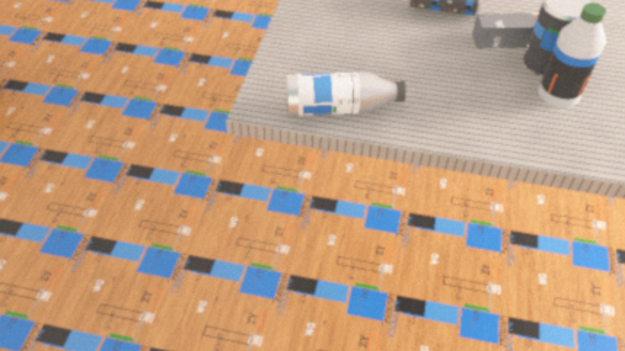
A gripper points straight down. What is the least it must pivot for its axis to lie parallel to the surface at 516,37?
0°

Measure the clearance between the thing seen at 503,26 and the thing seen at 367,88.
19.1cm

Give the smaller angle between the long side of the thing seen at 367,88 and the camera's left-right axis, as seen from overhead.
4°

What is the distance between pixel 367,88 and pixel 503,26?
28.6cm

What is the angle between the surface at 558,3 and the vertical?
89°

